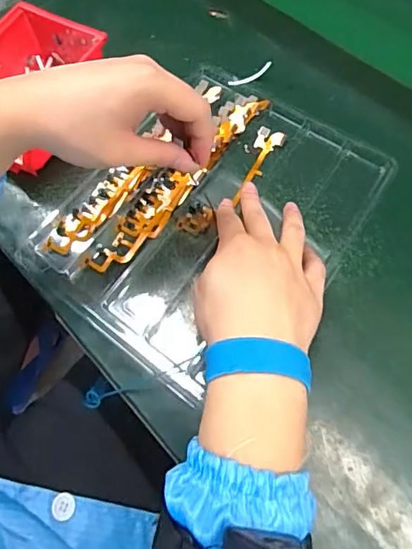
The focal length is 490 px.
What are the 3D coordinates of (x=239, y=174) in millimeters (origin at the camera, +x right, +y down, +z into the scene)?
(30, -95, 442)

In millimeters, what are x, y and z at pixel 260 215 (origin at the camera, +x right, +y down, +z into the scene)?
(42, -50, 381)

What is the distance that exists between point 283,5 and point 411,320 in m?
0.384

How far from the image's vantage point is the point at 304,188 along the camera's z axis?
0.441 metres

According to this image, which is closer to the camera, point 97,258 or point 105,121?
point 105,121

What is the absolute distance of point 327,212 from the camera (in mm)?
432

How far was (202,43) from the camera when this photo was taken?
1.652 ft

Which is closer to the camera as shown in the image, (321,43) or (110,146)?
(110,146)

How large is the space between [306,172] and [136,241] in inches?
6.62

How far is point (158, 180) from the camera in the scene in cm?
43.5

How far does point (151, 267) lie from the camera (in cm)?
41.2

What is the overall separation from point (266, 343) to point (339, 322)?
0.406 feet

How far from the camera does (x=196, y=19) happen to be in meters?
0.522

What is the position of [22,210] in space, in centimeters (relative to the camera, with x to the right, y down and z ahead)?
(-16.5, -6.1, 42.9)

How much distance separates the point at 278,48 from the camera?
0.493m

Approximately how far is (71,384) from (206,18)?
435mm

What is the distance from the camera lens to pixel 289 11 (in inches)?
21.19

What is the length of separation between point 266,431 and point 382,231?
0.224 meters

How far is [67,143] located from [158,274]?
154mm

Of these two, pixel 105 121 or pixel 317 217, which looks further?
pixel 317 217

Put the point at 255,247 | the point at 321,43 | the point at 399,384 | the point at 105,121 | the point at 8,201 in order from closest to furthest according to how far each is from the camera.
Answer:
the point at 105,121, the point at 255,247, the point at 399,384, the point at 8,201, the point at 321,43

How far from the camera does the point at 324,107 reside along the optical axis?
18.58 inches

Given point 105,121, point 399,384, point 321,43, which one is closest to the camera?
point 105,121
